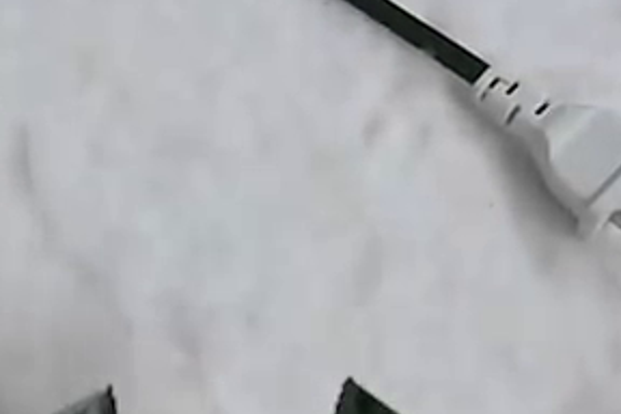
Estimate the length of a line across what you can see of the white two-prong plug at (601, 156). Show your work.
Physical span ≈ 2.2 cm
Endpoints: (578, 224), (616, 114)
Span in the image = √((616 - 578)² + (224 - 114)²) = 116 px
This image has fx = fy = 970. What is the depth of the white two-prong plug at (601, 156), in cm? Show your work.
Depth = focal length × physical span / span in the image = 970 × 2.2 / 116 = 18.4 cm
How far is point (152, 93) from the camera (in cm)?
21.5
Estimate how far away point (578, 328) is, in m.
0.19
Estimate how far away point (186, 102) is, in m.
0.21
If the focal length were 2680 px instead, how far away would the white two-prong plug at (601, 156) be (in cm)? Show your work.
Depth = focal length × physical span / span in the image = 2680 × 2.2 / 116 = 50.8 cm
